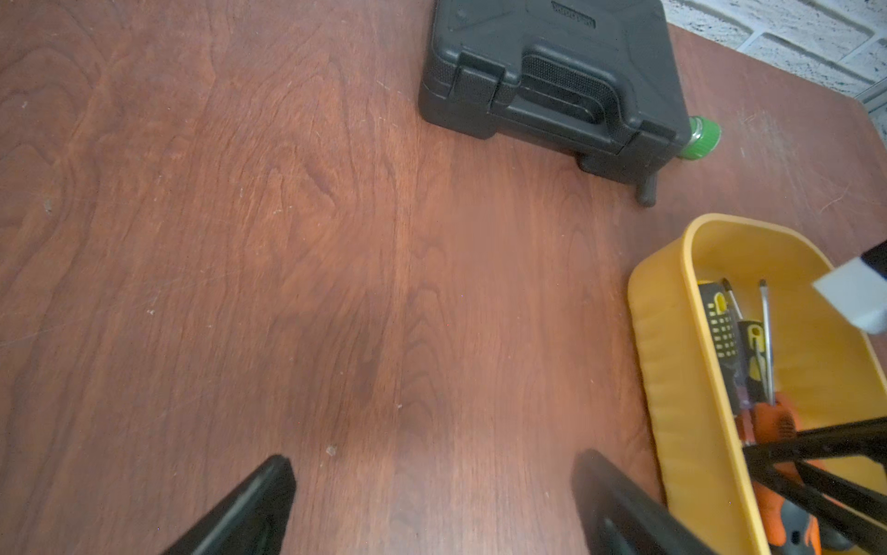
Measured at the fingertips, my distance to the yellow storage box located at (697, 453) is twenty centimetres.
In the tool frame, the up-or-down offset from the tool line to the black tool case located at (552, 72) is twelve centimetres up.
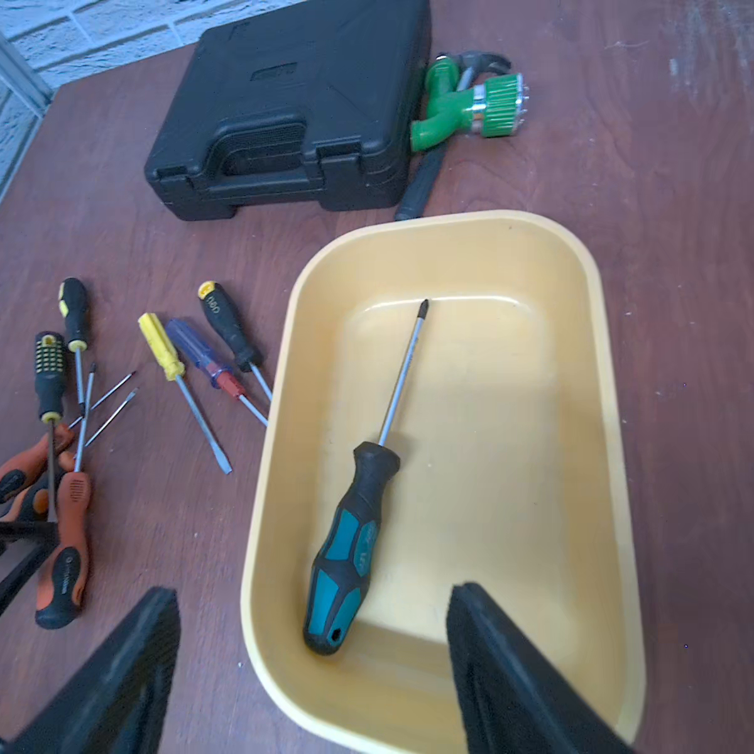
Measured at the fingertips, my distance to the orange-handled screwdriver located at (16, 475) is thirty-seven centimetres.
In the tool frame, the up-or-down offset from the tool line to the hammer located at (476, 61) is fifteen centimetres up.
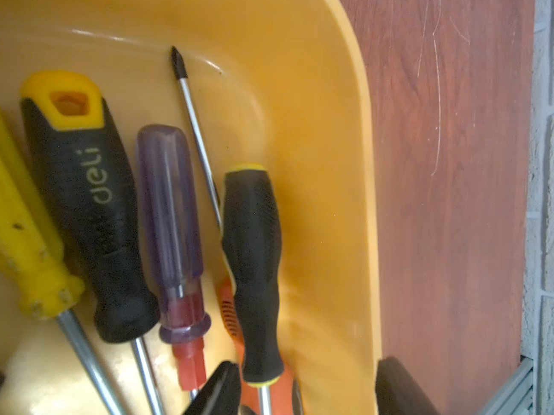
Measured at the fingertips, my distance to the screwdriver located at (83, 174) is nine centimetres.
